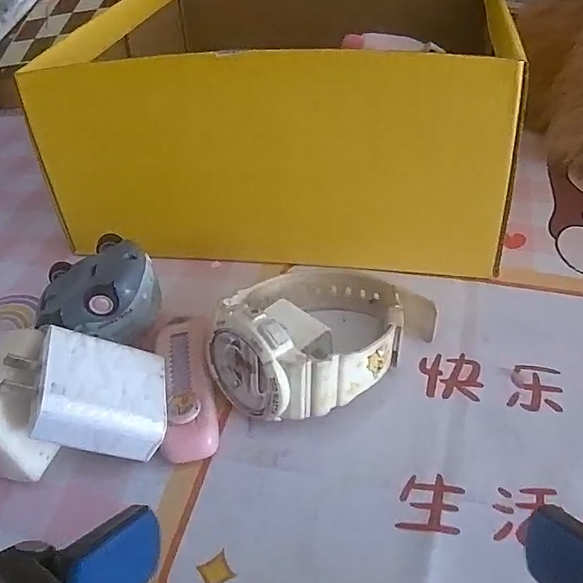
(1) If a gripper carried one of them right in front of its camera, which would leave less of the scene visible, the white watch or the cardboard box at (x=205, y=119)?
Solution: the cardboard box
(2) Should I tell someone to clear more table space for the white watch than for the cardboard box at (x=205, y=119)?
Solution: no
